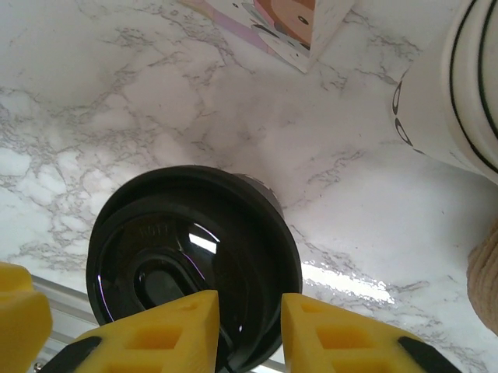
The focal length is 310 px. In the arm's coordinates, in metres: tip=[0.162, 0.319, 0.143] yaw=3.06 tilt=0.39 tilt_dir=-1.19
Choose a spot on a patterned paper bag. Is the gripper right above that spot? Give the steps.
Patterned paper bag: at (288, 19)
Going straight down, the gripper lands at: (254, 293)
Error right in the image ≈ 0.007 m
Error up in the image ≈ 0.105 m
Image right, in the arm's axes = (cos(yaw), sin(yaw)) = (cos(3.06), sin(3.06)) = (-0.997, 0.082)
Image up, in the arm's axes = (-sin(yaw), cos(yaw)) = (-0.082, -0.997)
Move = error right × image right + error up × image up = 0.007 × (-0.997, 0.082) + 0.105 × (-0.082, -0.997) = (-0.016, -0.104) m
New position = tip + move = (0.162, 0.319) + (-0.016, -0.104) = (0.146, 0.215) m
Distance to move = √((-0.016)² + (-0.104)²) = 0.105 m
Lined up (within 0.02 m)? 0.105 ≥ 0.02, so no
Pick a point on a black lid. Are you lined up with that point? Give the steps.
Black lid: at (187, 249)
Going straight down, the gripper lands at: (254, 293)
Error right in the image ≈ -0.023 m
Error up in the image ≈ 0.014 m
Image right, in the arm's axes = (cos(yaw), sin(yaw)) = (cos(3.06), sin(3.06)) = (-0.997, 0.082)
Image up, in the arm's axes = (-sin(yaw), cos(yaw)) = (-0.082, -0.997)
Move = error right × image right + error up × image up = -0.023 × (-0.997, 0.082) + 0.014 × (-0.082, -0.997) = (0.022, -0.016) m
New position = tip + move = (0.162, 0.319) + (0.022, -0.016) = (0.184, 0.303) m
Distance to move = √(0.022² + (-0.016)²) = 0.027 m
Lined up (within 0.02 m)? 0.027 ≥ 0.02, so no
